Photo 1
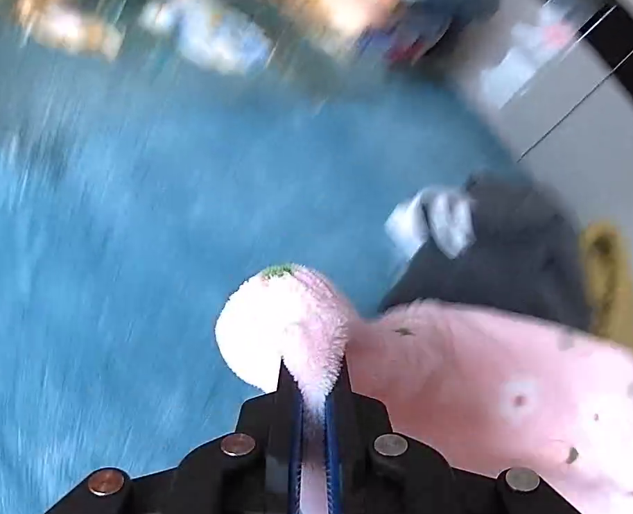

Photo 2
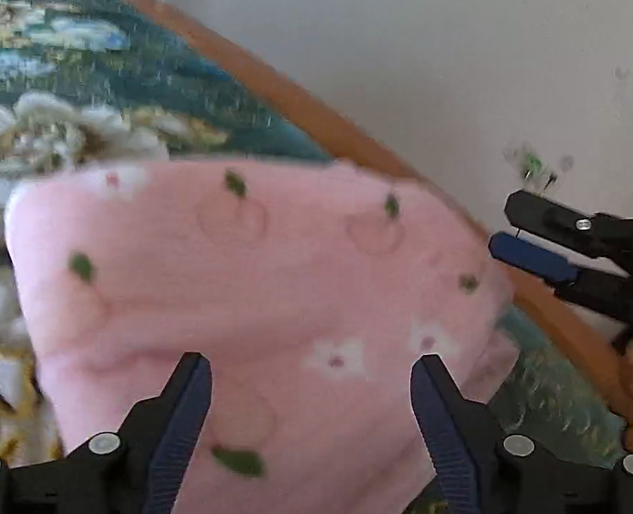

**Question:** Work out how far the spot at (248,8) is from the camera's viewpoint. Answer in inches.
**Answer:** about 81.6 in

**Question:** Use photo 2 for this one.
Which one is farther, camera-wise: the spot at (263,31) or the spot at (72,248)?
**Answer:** the spot at (263,31)

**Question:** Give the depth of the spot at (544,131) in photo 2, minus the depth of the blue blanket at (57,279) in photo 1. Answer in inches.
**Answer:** 45.4 in

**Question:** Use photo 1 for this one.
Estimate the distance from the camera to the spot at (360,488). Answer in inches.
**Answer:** about 2.7 in

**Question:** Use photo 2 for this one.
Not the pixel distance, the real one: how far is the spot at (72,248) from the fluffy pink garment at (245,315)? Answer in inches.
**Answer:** about 3.3 in

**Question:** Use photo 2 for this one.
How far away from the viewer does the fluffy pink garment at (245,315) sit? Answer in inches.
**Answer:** about 7.5 in

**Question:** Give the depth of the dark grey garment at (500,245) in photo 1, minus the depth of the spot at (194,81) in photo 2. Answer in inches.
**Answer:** -9.2 in

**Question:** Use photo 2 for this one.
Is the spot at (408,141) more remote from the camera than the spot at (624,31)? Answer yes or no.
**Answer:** yes

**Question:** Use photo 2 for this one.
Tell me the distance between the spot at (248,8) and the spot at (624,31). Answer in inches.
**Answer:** about 74.3 in

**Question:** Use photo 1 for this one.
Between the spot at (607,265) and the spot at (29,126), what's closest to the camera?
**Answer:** the spot at (29,126)

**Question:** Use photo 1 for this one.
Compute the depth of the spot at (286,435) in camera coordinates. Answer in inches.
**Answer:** about 3.1 in

